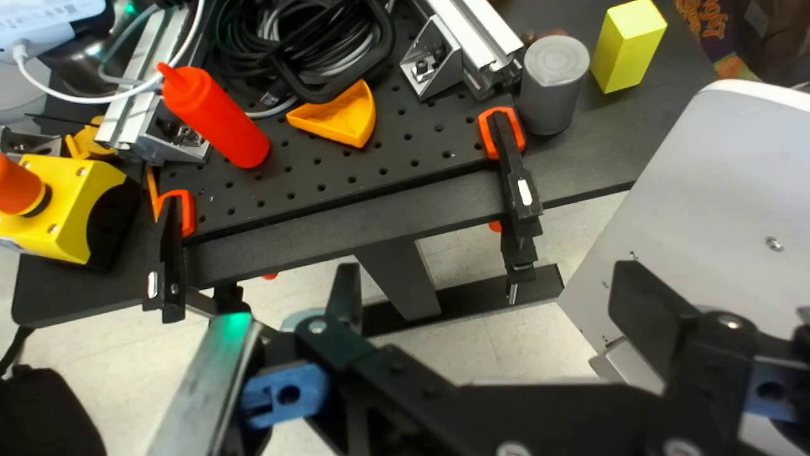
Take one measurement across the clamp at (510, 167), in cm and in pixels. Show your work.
Real size: about 14.9 cm
Opposite edges: (500, 106), (529, 280)
Size in pixels = sqrt((529 - 500)^2 + (280 - 106)^2) = 176 px
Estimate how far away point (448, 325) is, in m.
1.072
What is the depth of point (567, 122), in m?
0.362
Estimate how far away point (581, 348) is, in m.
1.006
